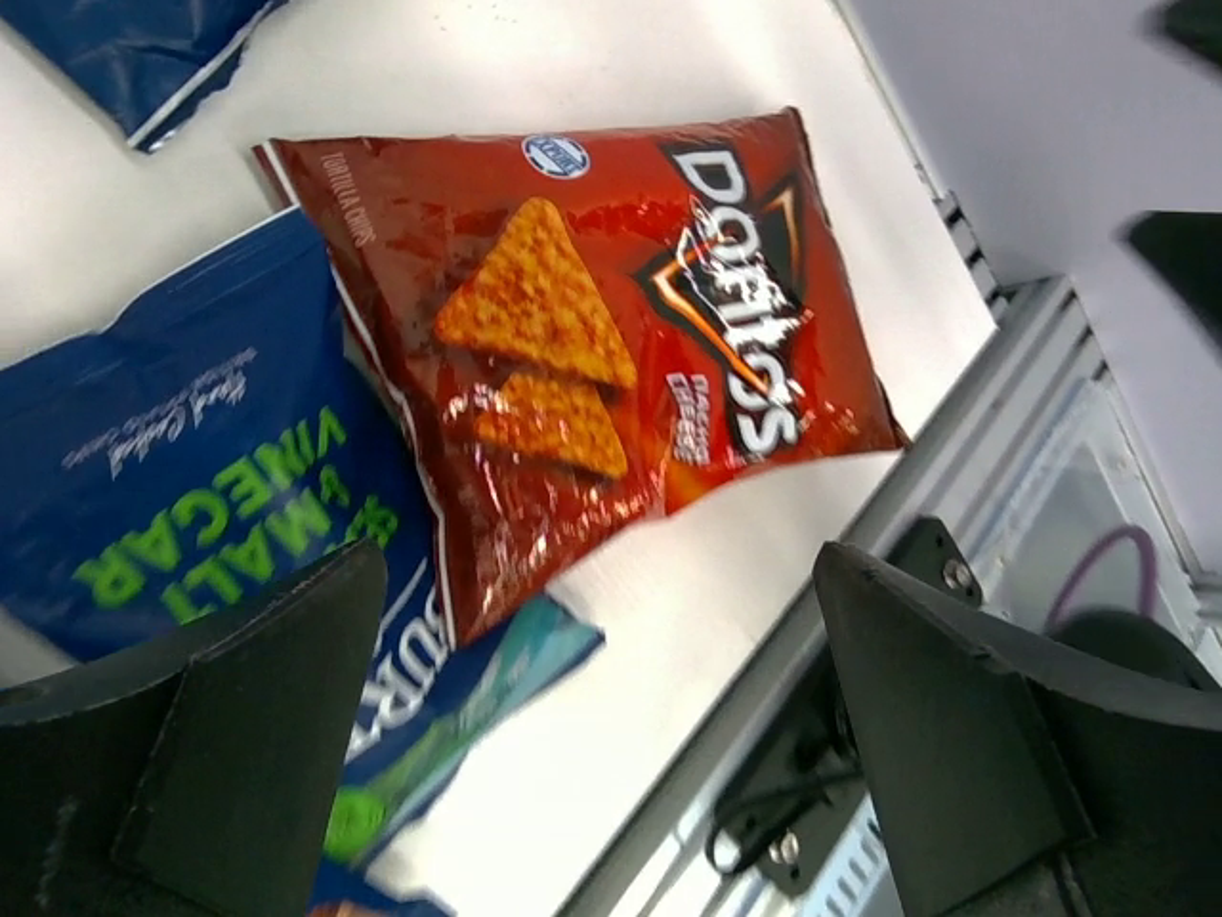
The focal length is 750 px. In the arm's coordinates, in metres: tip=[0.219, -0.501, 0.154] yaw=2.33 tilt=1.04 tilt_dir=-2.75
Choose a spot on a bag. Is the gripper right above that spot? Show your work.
Bag: at (604, 319)
Spot straight below the gripper: (429, 541)
Offset right in the picture ≈ 0.053 m
Offset up in the picture ≈ 0.078 m
Picture right, in the arm's axes = (cos(yaw), sin(yaw)) = (cos(2.33), sin(2.33)) = (-0.688, 0.725)
Picture up, in the arm's axes = (-sin(yaw), cos(yaw)) = (-0.725, -0.688)
Move = offset right × picture right + offset up × picture up = 0.053 × (-0.688, 0.725) + 0.078 × (-0.725, -0.688) = (-0.093, -0.015) m
New position = tip + move = (0.219, -0.501) + (-0.093, -0.015) = (0.126, -0.516) m
Length of the move = √((-0.093)² + (-0.015)²) = 0.094 m
Lined up (within 0.02 m)? 0.094 ≥ 0.02, so no
